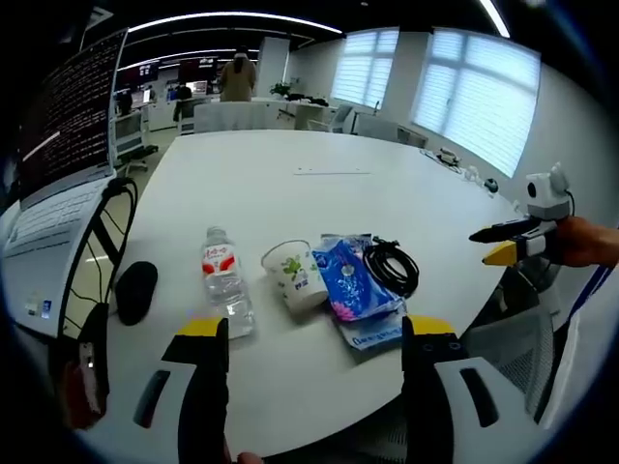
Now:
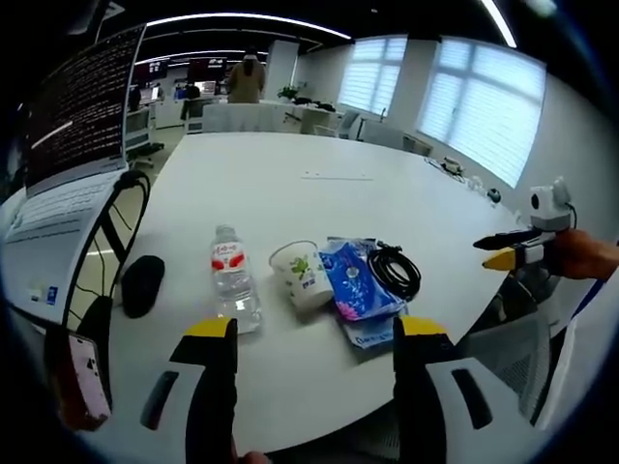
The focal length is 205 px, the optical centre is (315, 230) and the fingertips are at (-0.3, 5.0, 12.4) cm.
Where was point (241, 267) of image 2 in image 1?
[231, 270]
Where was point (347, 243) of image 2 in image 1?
[342, 240]
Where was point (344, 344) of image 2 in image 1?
[341, 345]
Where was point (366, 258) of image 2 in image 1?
[361, 255]
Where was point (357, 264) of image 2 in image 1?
[352, 261]
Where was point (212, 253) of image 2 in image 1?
[202, 257]
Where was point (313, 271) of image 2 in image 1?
[306, 271]
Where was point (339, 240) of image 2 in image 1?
[334, 237]
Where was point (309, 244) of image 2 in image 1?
[301, 243]
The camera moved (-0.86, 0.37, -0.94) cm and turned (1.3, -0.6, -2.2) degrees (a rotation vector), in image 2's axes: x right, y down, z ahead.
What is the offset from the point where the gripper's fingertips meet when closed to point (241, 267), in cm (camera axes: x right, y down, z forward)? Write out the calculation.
Match in image 1: (231, 270)
Lens distortion: small
With the camera's turn undone = (231, 270) rotated by (-1.3, 0.6, 2.2) degrees = (232, 271)
Shift in x = 232 - 241 = -9 px, too small to triangulate
Depth by eye ≈ 23.4 cm
Right of the camera ≈ -9.0 cm
Down from the camera ≈ 4.5 cm
Offset = (right, down, depth) - fingertips = (-9.0, 4.5, 23.4) - (-0.3, 5.0, 12.4) = (-8.7, -0.5, 11.0) cm
Between the fingers? no
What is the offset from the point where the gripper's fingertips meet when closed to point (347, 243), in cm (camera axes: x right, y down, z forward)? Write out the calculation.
Match in image 1: (342, 240)
Lens distortion: small
With the camera's turn undone = (342, 240) rotated by (-1.3, 0.6, 2.2) degrees = (344, 246)
Shift in x = 344 - 347 = -3 px, too small to triangulate
Depth by eye ≈ 32.0 cm
Right of the camera = (x - centre x) × depth / focal length = (347 - 315) × 32.0 / 205 = 5.0 cm
Down from the camera = (y - centre y) × depth / focal length = (243 - 230) × 32.0 / 205 = 2.0 cm
Offset = (right, down, depth) - fingertips = (5.0, 2.0, 32.0) - (-0.3, 5.0, 12.4) = (5.3, -3.0, 19.6) cm
Between the fingers? no
